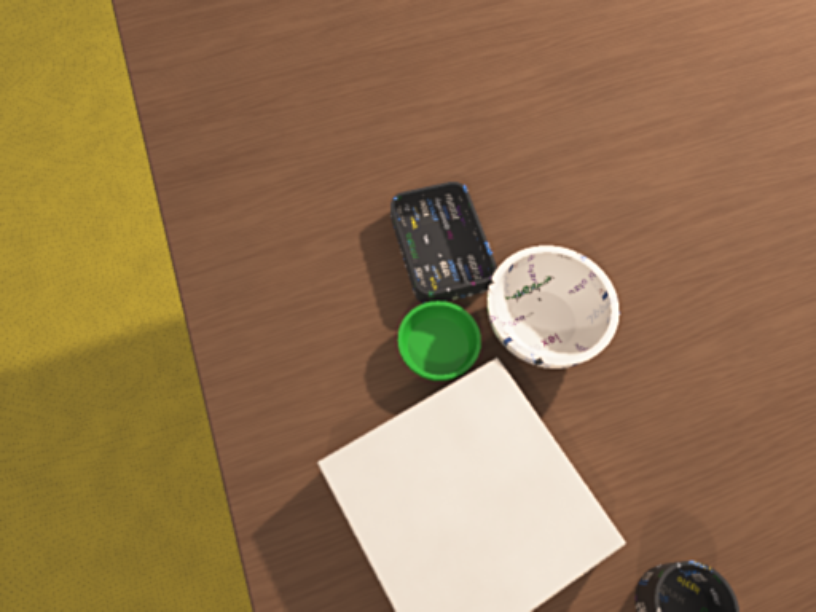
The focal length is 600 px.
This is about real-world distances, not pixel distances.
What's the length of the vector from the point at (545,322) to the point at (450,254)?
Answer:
9.1 centimetres
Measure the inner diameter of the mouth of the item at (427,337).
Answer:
5.3 centimetres
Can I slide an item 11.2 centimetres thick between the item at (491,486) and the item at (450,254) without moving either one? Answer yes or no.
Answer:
no
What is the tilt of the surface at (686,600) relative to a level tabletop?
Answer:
0°
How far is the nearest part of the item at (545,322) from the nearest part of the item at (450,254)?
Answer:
0.6 centimetres
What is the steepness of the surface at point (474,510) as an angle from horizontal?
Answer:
0°
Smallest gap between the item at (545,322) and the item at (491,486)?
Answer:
1.0 centimetres
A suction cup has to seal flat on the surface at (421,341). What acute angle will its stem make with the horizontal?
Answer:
90°
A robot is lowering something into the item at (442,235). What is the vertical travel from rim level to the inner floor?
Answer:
1.6 centimetres
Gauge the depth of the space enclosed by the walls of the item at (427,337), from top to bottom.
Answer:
1.3 centimetres
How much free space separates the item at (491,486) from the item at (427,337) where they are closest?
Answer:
0.6 centimetres
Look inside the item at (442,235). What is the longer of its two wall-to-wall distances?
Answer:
8.7 centimetres
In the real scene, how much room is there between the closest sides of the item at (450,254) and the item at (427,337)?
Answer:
0.6 centimetres
